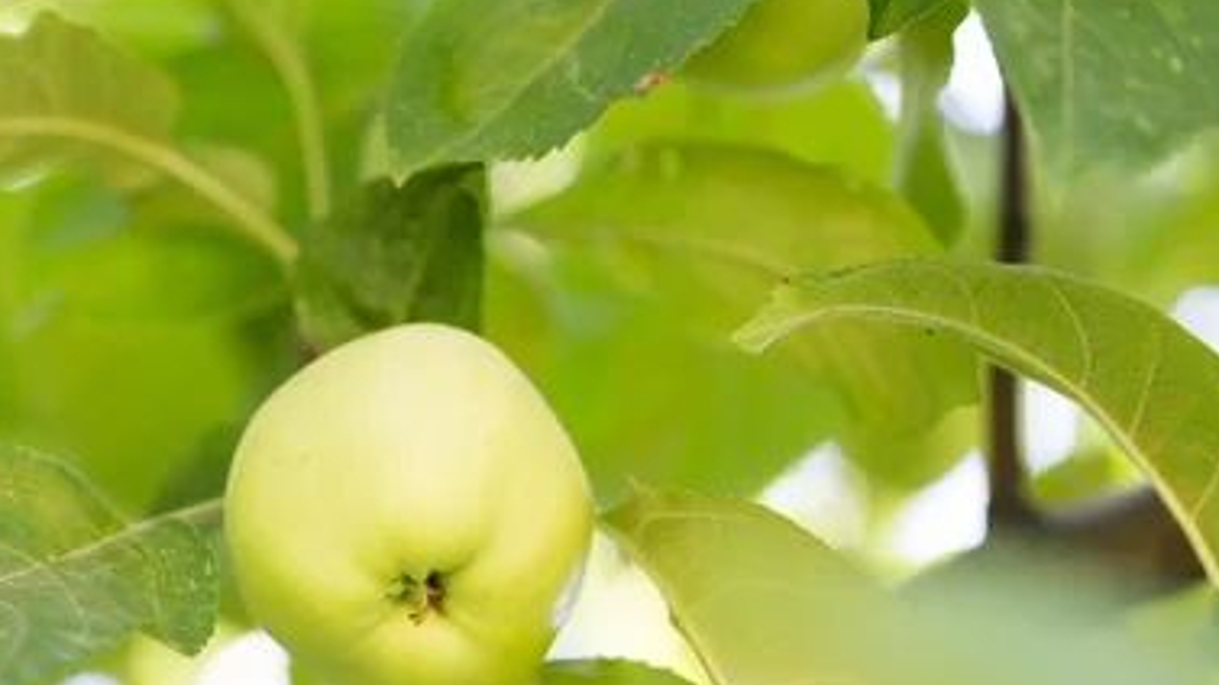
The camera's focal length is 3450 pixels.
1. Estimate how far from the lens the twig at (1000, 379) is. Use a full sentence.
The camera sees the twig at (1000, 379) at a depth of 65.1 cm.
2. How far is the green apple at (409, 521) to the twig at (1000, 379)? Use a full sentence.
As the crow flies, the green apple at (409, 521) to the twig at (1000, 379) is 17.0 cm.
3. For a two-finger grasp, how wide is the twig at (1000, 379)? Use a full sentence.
Side to side, the width of the twig at (1000, 379) is about 0.6 cm.
